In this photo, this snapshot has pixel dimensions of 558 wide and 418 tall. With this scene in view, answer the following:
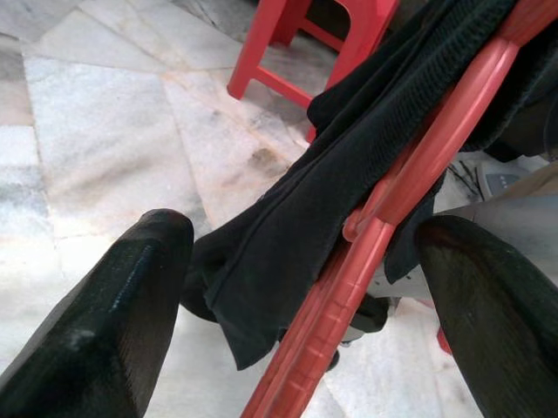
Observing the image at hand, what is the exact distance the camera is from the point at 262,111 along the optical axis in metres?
1.00

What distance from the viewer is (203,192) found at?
85.1cm

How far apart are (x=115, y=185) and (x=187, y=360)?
1.358 ft

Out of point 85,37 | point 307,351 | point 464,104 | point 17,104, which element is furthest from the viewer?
point 85,37

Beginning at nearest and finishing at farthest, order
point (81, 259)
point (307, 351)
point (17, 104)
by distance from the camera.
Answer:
point (307, 351) → point (81, 259) → point (17, 104)

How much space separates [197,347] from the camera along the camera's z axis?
69.6cm

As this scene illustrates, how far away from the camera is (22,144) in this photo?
2.601ft

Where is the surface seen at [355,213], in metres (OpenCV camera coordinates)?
(0.024, 0.002, 0.114)

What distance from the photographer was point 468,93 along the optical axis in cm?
8.2

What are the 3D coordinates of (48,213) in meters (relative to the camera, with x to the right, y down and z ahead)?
(-0.484, 0.012, 0.741)

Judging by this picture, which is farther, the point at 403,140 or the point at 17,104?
the point at 17,104

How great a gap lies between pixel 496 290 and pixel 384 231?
0.04 metres

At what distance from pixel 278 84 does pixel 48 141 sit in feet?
1.90

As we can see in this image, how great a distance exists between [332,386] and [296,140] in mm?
616

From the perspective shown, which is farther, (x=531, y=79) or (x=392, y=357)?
(x=392, y=357)

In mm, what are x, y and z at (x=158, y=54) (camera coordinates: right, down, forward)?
(-343, -435, 1001)

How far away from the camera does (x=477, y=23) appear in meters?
0.08

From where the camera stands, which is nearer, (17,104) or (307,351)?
(307,351)

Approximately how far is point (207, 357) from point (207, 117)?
1.956 ft

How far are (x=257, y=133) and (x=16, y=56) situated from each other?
62.9 centimetres

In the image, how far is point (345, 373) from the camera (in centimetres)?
76.5

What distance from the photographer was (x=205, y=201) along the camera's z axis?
84.2 cm

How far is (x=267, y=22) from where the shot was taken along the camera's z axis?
84.5cm
